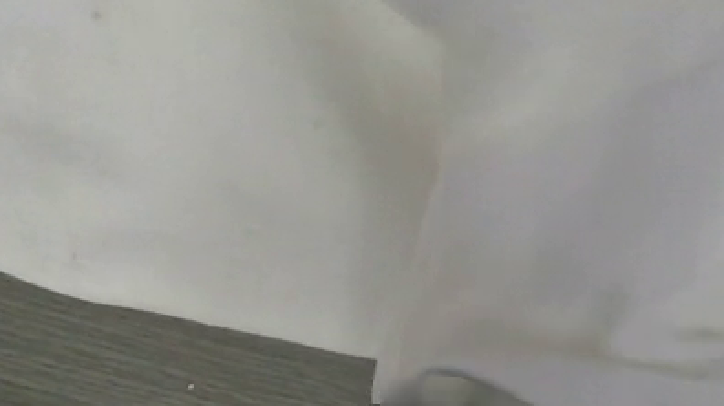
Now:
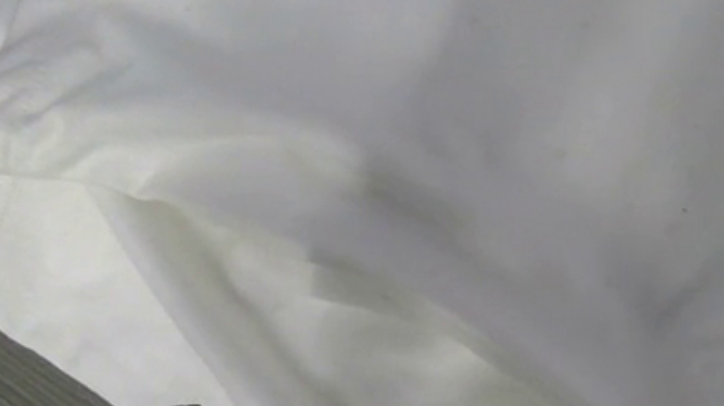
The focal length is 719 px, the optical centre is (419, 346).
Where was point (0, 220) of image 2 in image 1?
out of view
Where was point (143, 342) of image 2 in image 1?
out of view
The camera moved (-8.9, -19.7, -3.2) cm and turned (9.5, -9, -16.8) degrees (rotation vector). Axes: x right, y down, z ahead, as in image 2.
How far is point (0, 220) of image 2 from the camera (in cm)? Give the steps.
Match in image 1: out of view, so can't triangulate
Estimated depth ≈ 23.7 cm
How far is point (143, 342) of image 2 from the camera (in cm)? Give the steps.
Match in image 1: out of view, so can't triangulate
Estimated depth ≈ 23.3 cm
